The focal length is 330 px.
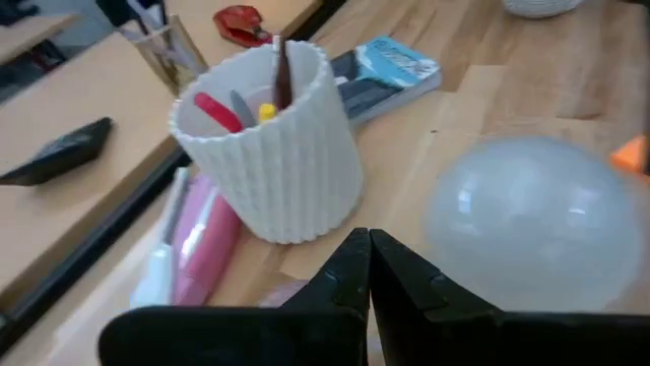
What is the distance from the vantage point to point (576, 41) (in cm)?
34.0

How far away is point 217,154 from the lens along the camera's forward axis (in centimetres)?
19.7

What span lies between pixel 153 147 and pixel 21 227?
18.9cm

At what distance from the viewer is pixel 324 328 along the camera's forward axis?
0.03m

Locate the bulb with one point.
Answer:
(537,224)

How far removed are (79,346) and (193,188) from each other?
0.16 metres

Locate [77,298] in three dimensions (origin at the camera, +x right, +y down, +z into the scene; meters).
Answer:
(-0.237, 0.106, 0.309)

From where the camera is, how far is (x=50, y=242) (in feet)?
1.24

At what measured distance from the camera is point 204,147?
197 millimetres

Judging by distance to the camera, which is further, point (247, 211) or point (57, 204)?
point (57, 204)

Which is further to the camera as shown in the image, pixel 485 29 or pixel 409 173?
pixel 485 29

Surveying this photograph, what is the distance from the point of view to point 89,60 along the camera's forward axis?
86.3 centimetres

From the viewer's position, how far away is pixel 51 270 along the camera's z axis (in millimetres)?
319

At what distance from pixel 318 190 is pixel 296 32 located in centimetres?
40.6

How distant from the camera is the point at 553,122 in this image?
0.28 m

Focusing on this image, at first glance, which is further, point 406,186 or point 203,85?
point 406,186

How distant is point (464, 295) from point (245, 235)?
25.9 cm

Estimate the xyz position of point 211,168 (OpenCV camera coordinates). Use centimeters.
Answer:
(-7.5, -1.2, 21.1)
